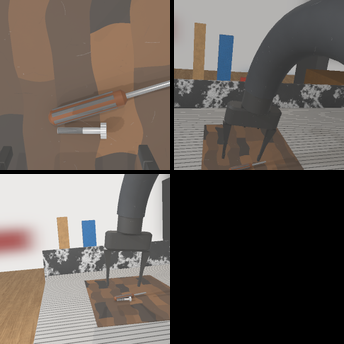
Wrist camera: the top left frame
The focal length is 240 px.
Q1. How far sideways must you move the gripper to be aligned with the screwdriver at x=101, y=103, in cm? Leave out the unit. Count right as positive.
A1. 2.1

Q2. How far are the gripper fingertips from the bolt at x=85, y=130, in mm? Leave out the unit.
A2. 41

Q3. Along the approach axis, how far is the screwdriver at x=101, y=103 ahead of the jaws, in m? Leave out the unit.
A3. 0.038

